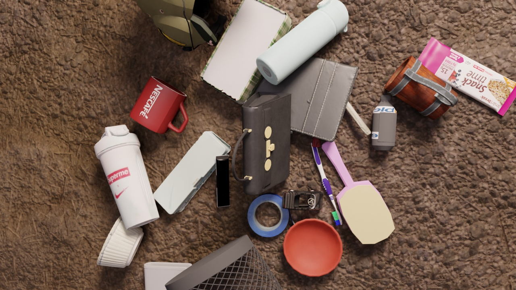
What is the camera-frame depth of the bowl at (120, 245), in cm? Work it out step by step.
Edge pixels: (120, 217), (97, 264)
Real size across the view ≈ 11.7 cm
Apparent size = √((120 − 97)² + (264 − 217)²) = 52 px
Focal length ≈ 370 px
Depth = focal length × real size / apparent size = 370 × 11.7 / 52 = 83.2 cm
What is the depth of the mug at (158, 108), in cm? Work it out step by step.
Edge pixels: (139, 95), (187, 122)
Real size across the view ≈ 12.0 cm
Apparent size = √((187 − 139)² + (122 − 95)²) = 55 px
Depth = focal length × real size / apparent size = 370 × 12.0 / 55 = 80.7 cm
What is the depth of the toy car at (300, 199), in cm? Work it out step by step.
Edge pixels: (282, 199), (321, 200)
Real size across the view ≈ 8.2 cm
Apparent size = √((321 − 282)² + (200 − 199)²) = 39 px
Depth = focal length × real size / apparent size = 370 × 8.2 / 39 = 77.8 cm
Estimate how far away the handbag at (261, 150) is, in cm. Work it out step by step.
Edge pixels: (262, 93), (259, 194)
Real size across the view ≈ 19.0 cm
Apparent size = √((262 − 259)² + (194 − 93)²) = 101 px
Depth = focal length × real size / apparent size = 370 × 19.0 / 101 = 69.6 cm
